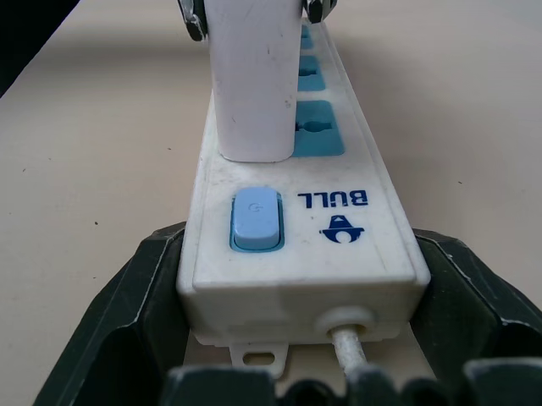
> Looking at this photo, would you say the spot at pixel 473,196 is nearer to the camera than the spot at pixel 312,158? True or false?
False.
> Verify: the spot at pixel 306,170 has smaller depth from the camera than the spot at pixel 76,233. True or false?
True.
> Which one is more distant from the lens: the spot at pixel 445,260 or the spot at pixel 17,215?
The spot at pixel 17,215.
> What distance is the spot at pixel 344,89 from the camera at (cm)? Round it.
Roughly 13 cm.
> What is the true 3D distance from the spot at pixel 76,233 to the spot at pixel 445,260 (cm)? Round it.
Roughly 12 cm.
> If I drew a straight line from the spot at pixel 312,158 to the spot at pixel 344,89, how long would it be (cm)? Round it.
Roughly 5 cm.
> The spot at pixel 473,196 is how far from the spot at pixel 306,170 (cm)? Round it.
Roughly 9 cm.
